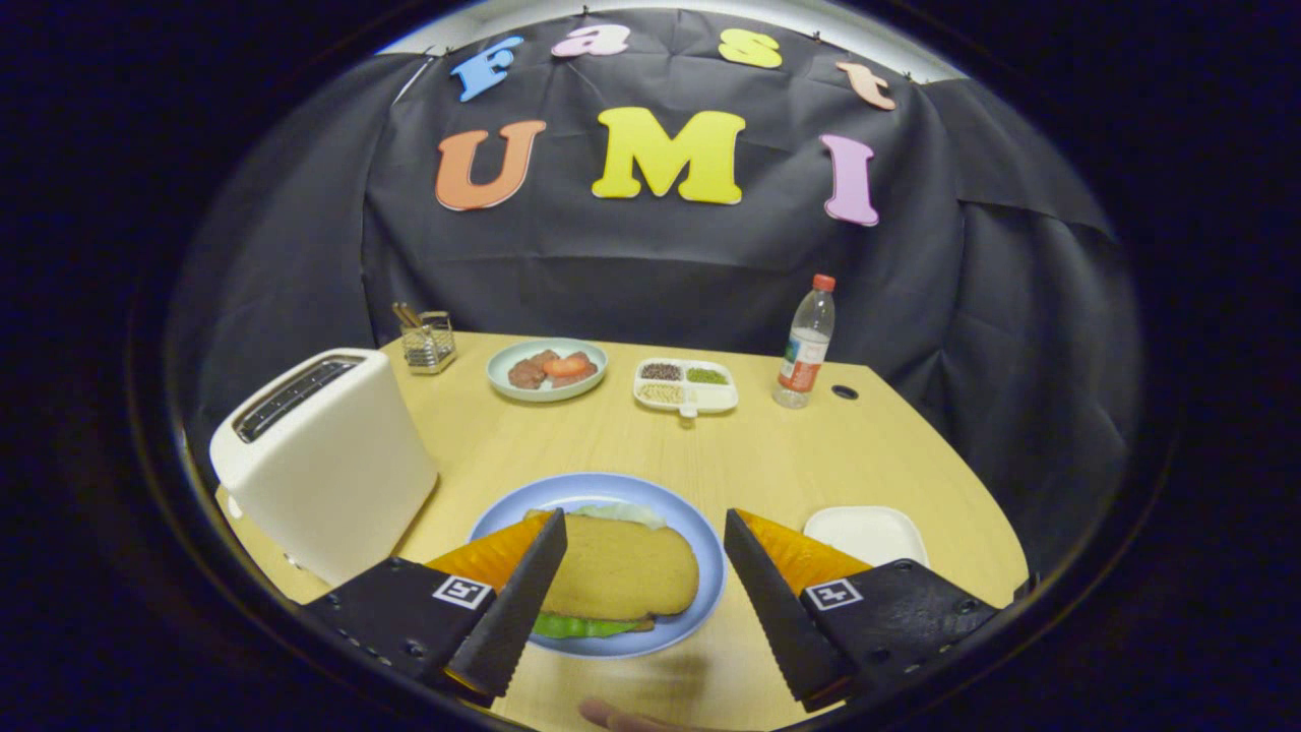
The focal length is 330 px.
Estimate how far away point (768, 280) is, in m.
0.739
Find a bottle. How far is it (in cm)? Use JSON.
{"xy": [815, 316], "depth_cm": 43.0}
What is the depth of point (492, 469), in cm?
31.6
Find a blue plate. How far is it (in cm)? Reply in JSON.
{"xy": [571, 491], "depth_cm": 28.2}
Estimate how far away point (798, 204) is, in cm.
65.1
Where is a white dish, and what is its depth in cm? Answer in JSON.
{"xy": [566, 347], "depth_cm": 59.7}
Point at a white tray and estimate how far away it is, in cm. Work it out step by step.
Location: (706, 398)
Edges: (633, 384), (737, 392)
Apparent size = √((737 - 633)² + (392 - 384)²) = 104 px
Physical size ≈ 16.2 cm
Distance from the camera = focal length · physical size / apparent size = 330 · 16.2 / 104 = 51.4 cm
